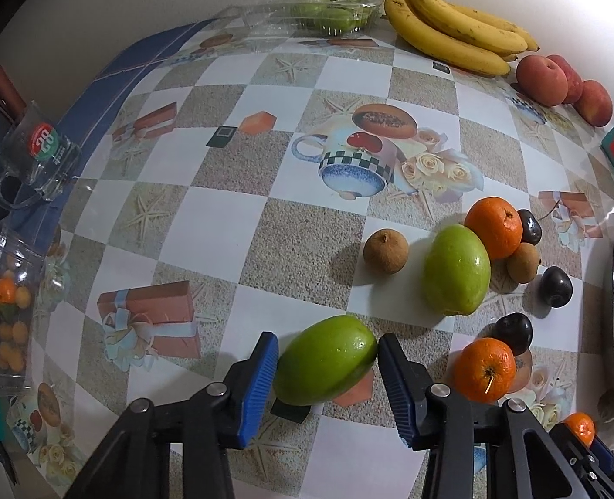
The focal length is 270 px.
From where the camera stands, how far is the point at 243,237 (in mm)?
171

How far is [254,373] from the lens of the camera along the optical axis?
0.083 m

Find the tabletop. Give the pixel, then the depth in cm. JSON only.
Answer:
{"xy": [250, 245], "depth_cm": 16.9}

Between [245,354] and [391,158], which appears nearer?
[245,354]

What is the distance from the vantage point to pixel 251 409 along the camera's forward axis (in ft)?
0.232

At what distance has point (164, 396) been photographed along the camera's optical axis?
13.8 centimetres

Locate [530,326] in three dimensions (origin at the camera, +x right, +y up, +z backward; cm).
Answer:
(13.2, -4.3, -11.3)

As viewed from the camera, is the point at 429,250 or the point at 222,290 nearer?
the point at 429,250

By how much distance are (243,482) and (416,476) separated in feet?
0.350

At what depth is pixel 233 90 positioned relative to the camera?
0.227 metres

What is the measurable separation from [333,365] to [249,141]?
17.5cm

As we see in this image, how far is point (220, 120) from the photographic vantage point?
0.213 metres

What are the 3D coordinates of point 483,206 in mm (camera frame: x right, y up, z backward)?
(105, 28, -134)

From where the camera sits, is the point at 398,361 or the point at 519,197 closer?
the point at 398,361

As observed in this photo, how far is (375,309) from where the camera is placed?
0.485 feet

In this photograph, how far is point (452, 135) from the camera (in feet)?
0.613

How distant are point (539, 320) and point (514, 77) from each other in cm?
32.9

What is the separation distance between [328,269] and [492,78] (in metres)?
0.319
